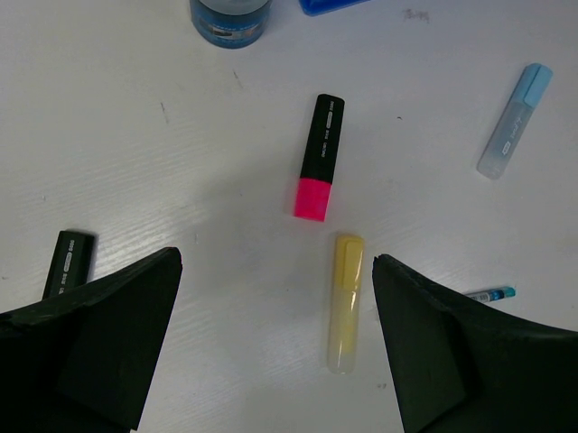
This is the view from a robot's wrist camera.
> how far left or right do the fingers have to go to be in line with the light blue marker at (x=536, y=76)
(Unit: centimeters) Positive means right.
23.5
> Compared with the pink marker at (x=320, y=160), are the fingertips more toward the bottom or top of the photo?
bottom
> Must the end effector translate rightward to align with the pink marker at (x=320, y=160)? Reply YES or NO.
YES
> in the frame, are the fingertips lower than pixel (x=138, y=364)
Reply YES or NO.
NO
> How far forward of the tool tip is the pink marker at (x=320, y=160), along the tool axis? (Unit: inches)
5.5
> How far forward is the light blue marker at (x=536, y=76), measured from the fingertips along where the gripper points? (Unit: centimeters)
23.2
